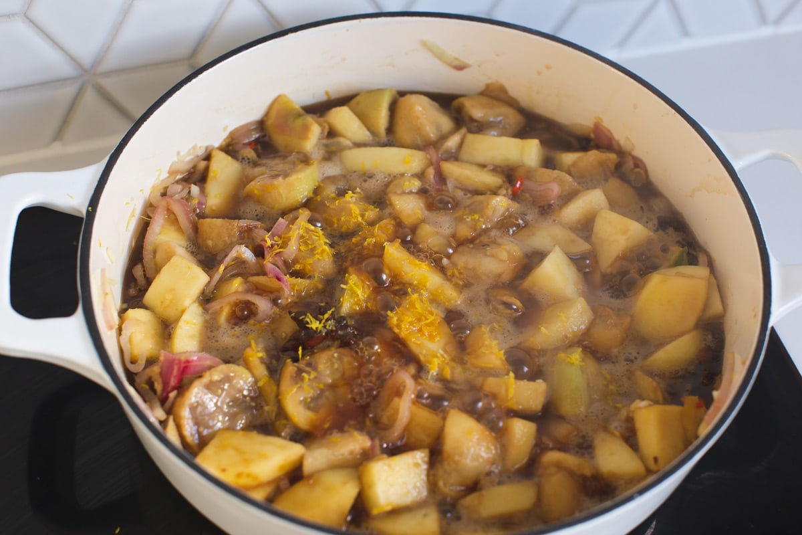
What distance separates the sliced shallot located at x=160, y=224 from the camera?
48 cm.

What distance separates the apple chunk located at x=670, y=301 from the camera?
46 cm.

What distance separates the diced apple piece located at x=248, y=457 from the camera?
40 cm.

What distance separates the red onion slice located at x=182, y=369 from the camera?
43 cm.

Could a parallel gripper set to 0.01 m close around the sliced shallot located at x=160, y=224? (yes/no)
No.

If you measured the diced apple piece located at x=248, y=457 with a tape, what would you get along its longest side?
4 cm.

